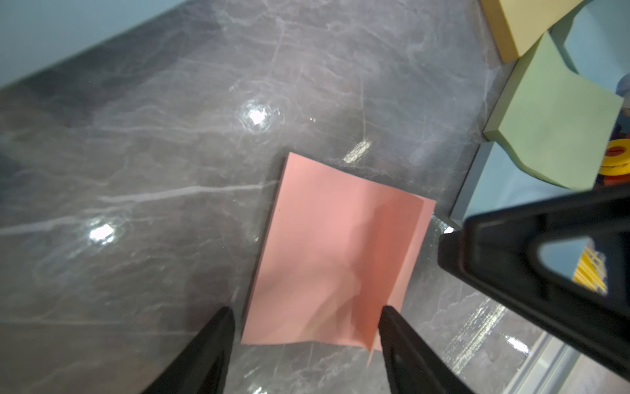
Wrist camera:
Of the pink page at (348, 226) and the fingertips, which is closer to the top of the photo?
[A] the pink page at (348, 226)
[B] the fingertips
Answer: A
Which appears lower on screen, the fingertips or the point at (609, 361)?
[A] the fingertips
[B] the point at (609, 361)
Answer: B
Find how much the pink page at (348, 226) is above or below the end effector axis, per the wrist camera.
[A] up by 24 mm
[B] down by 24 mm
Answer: A
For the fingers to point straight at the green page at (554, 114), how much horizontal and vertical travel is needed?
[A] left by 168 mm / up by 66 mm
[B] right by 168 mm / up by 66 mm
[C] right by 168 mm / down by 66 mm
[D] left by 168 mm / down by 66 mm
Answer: B
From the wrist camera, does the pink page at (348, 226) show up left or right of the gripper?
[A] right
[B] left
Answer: A
